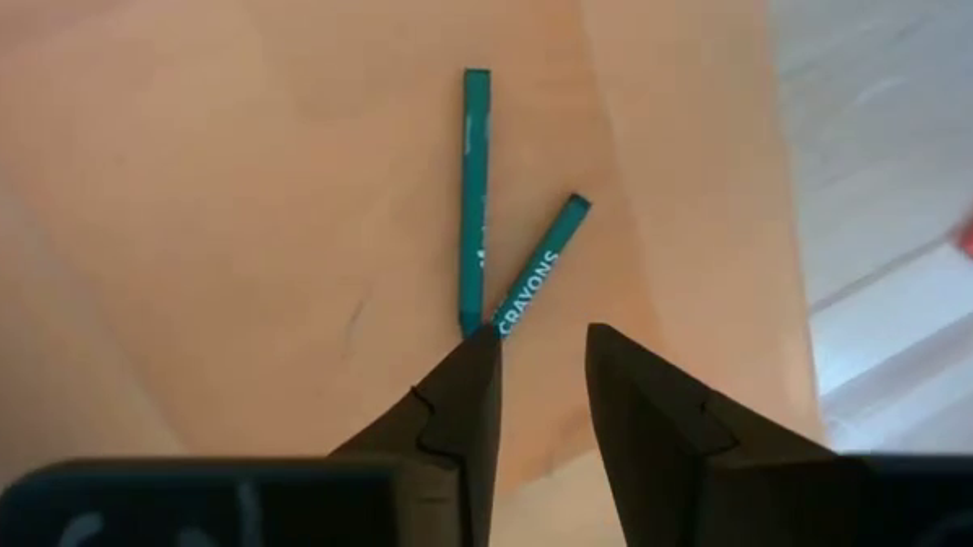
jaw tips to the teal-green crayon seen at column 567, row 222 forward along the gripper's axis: 6.9 centimetres
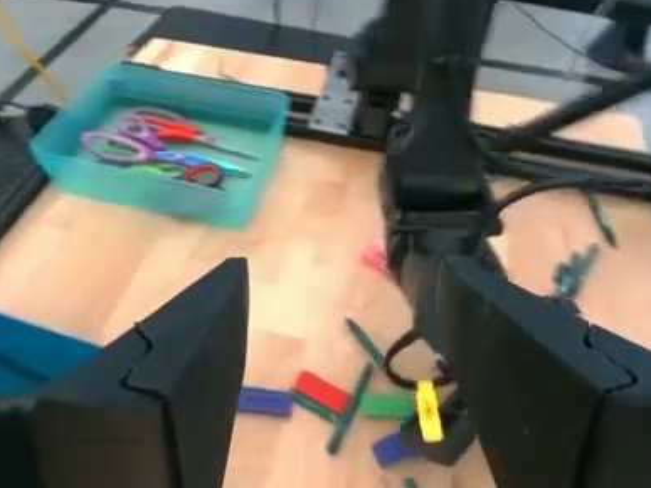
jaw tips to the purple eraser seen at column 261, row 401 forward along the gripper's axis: 27.9 centimetres
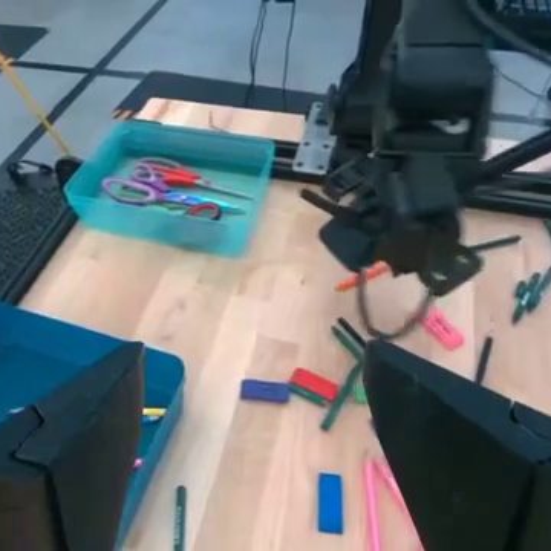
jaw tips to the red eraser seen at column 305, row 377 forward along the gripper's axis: 36.7 centimetres
